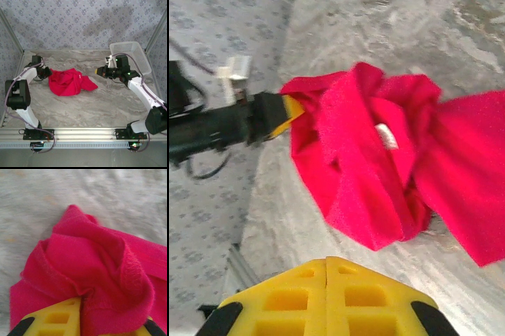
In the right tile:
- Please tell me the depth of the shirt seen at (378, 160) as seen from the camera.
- 9.8 in
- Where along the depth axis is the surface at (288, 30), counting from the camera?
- 26.4 in
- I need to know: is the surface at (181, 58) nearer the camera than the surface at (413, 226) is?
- no
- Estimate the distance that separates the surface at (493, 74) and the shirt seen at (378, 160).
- 6.0 in
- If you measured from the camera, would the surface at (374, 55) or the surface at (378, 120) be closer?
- the surface at (378, 120)
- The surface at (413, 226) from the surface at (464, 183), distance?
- 2.6 in
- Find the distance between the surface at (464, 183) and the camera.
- 9.7 in
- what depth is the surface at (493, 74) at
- 11.1 in
